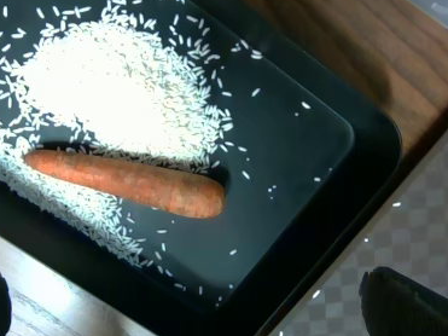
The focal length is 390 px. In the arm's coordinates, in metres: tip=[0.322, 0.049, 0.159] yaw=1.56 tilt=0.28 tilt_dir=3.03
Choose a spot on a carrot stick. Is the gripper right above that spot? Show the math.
Carrot stick: pixel (181, 192)
Where the gripper would land: (174, 158)
Offset right in the image ≈ 0.004 m
Offset up in the image ≈ -0.018 m
Image right, in the arm's axes = (cos(yaw), sin(yaw)) = (cos(1.56), sin(1.56)) = (0.011, 1.000)
Image up, in the arm's axes = (-sin(yaw), cos(yaw)) = (-1.000, 0.011)
Move = offset right * image right + offset up * image up = 0.004 * (0.011, 1.000) + (-0.018) * (-1.000, 0.011) = (0.018, 0.004) m
Goal = tip + move = (0.322, 0.049) + (0.018, 0.004) = (0.340, 0.053) m
Length of the move = sqrt(0.018^2 + 0.004^2) = 0.018 m
Lined up (within 0.02 m)? 0.018 < 0.02, so yes
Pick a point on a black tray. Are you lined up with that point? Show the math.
Black tray: pixel (342, 138)
Where the gripper would land: (174, 158)
Offset right in the image ≈ 0.110 m
Offset up in the image ≈ 0.014 m
Image right, in the arm's axes = (cos(yaw), sin(yaw)) = (cos(1.56), sin(1.56)) = (0.011, 1.000)
Image up, in the arm's axes = (-sin(yaw), cos(yaw)) = (-1.000, 0.011)
Move = offset right * image right + offset up * image up = 0.110 * (0.011, 1.000) + 0.014 * (-1.000, 0.011) = (-0.013, 0.110) m
Goal = tip + move = (0.322, 0.049) + (-0.013, 0.110) = (0.309, 0.159) m
Length of the move = sqrt((-0.013)^2 + 0.110^2) = 0.111 m
Lined up (within 0.02 m)? 0.111 >= 0.02, so no
